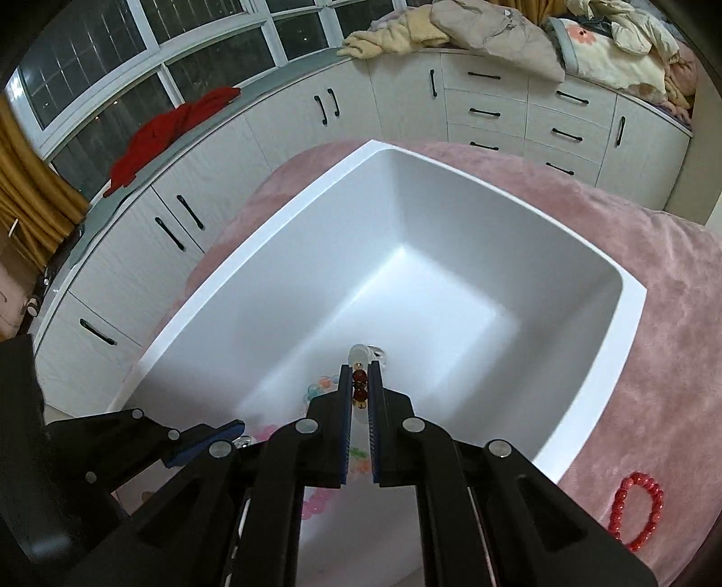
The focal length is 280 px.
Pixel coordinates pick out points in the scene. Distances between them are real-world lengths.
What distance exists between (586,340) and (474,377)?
9.3 cm

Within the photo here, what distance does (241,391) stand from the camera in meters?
0.197

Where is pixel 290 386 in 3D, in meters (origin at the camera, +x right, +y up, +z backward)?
(-0.056, -0.067, -0.206)

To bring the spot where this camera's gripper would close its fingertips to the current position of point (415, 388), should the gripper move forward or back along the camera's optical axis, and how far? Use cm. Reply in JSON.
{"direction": "forward", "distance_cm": 5.3}

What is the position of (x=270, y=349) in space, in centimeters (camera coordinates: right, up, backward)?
(-6.7, -3.6, -19.5)

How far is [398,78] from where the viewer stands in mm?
927

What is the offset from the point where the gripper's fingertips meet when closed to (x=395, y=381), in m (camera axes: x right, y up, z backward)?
(0.023, -0.020, -0.059)

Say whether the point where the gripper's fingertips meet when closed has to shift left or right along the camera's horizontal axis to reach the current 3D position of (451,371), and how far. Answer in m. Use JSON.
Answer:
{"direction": "right", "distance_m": 0.062}

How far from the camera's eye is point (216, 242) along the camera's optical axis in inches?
13.07

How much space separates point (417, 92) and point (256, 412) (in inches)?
51.08

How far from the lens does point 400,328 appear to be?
0.677ft

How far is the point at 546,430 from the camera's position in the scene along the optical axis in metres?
0.075

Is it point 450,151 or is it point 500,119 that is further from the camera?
point 500,119

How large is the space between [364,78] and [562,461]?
1.383 m

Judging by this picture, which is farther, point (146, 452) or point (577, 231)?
point (577, 231)

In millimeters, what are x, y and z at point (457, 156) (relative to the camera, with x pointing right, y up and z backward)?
(104, 155, -258)

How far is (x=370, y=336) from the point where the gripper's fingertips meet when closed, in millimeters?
81

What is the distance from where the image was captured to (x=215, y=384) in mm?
172

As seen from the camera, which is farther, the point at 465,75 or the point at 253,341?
the point at 465,75

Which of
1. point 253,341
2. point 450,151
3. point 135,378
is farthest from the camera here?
point 450,151

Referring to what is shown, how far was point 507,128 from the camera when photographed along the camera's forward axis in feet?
2.856

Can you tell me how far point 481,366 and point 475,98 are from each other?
1157 millimetres

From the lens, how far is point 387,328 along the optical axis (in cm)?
20.9

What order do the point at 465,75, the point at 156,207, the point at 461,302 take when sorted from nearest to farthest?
the point at 461,302 < the point at 156,207 < the point at 465,75

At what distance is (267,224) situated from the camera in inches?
5.85

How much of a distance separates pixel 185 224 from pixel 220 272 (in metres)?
0.685

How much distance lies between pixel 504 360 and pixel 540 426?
0.098 meters
